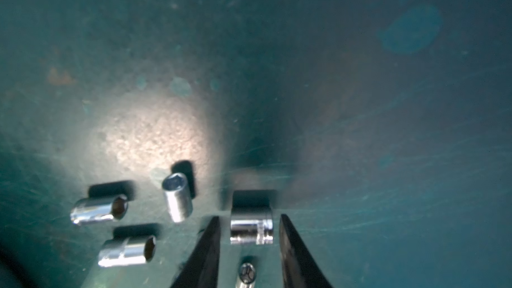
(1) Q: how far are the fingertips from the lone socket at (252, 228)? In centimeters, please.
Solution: 0.7
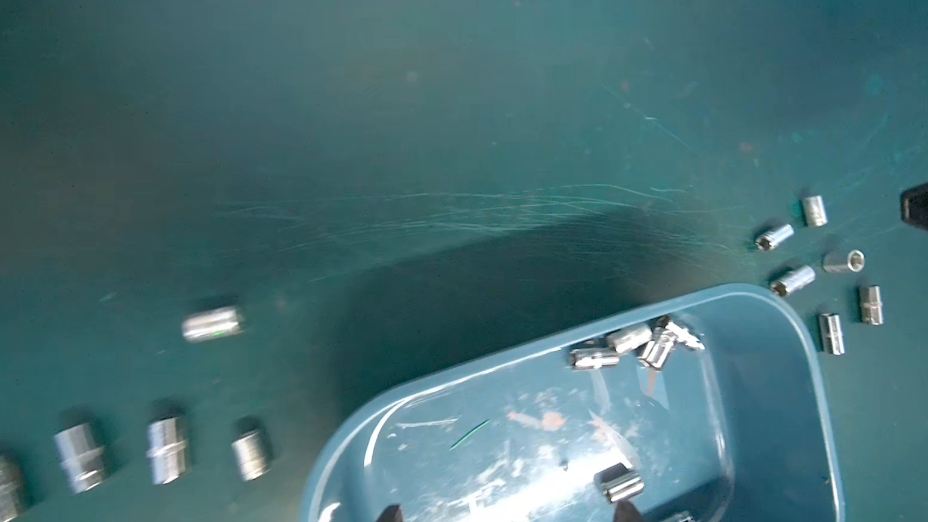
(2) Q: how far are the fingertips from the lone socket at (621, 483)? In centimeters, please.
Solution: 17.2
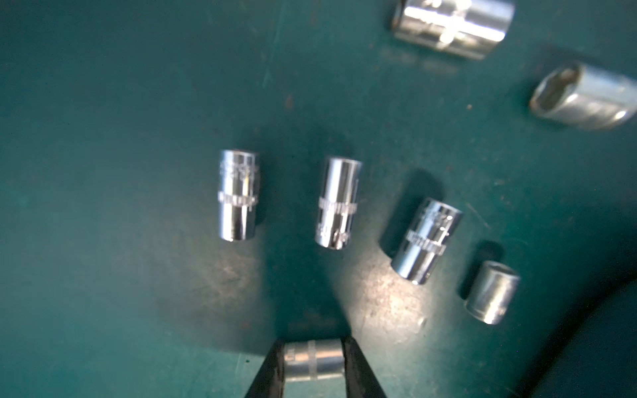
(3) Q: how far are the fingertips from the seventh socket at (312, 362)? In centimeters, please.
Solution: 1.0
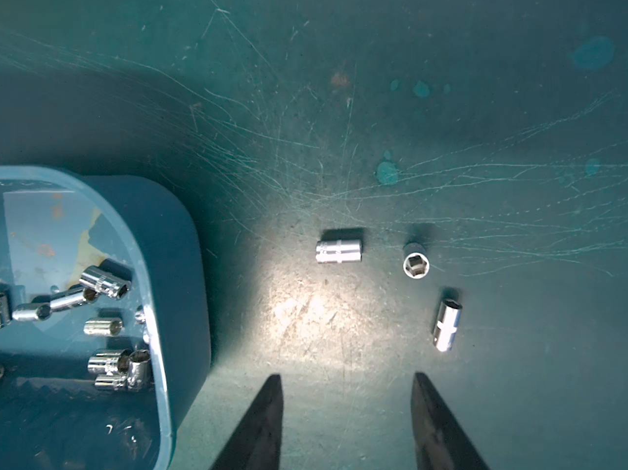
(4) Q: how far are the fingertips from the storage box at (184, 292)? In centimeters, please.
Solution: 11.9
